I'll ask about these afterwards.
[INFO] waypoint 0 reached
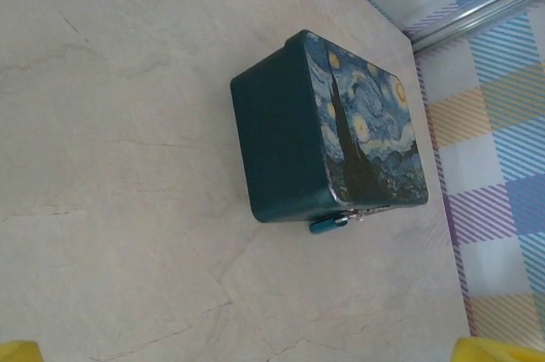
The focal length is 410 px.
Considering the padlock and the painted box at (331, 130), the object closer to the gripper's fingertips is the painted box.
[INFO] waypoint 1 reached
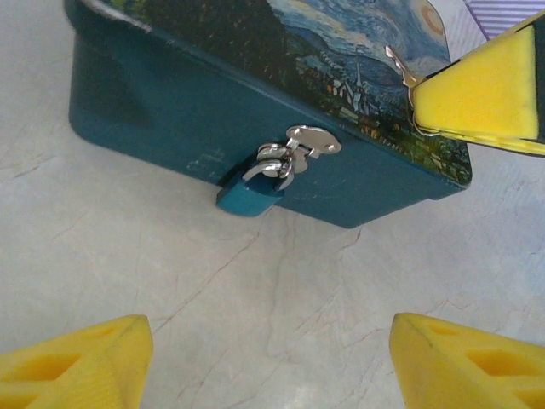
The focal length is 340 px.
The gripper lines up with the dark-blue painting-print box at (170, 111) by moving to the left.
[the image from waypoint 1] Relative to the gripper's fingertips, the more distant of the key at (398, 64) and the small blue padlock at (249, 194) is the key.
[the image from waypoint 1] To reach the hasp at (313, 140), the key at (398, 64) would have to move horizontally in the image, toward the left.
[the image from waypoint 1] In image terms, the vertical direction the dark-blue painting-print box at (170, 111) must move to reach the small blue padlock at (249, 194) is down.
